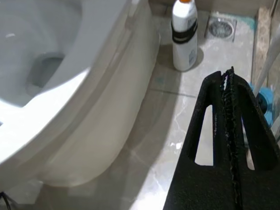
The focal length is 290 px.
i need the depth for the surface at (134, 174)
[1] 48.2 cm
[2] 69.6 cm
[2]
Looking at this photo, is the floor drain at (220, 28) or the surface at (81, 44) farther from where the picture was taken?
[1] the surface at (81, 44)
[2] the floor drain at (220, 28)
[2]
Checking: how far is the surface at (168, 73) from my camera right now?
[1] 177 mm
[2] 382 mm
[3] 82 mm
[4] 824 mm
[4]
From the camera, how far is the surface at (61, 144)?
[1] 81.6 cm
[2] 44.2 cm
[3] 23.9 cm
[2]
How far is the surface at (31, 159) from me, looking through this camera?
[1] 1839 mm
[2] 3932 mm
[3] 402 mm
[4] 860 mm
[3]
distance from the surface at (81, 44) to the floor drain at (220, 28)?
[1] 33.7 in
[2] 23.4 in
[2]
